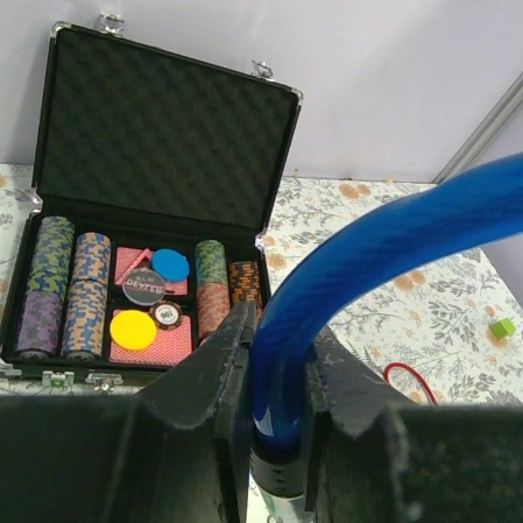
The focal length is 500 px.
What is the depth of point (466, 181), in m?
0.073
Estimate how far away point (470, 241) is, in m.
0.075
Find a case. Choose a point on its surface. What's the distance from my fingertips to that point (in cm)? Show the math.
Where the fingertips would meet: at (275, 312), depth ~ 14.9 cm
Case: at (165, 133), depth ~ 61.6 cm
Ahead = object depth - fingertip depth = 61.6 - 14.9 = 46.7 cm
Right of the fingertips ~ -14.2 cm
Down from the fingertips ~ -16.1 cm
Straight-line distance = sqrt(ahead**2 + right**2 + down**2) = sqrt(46.7**2 + (-14.2)**2 + (-16.1)**2) = 51.4 cm
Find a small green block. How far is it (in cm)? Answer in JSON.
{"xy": [501, 330], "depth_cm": 82.5}
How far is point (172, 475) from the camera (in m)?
0.050
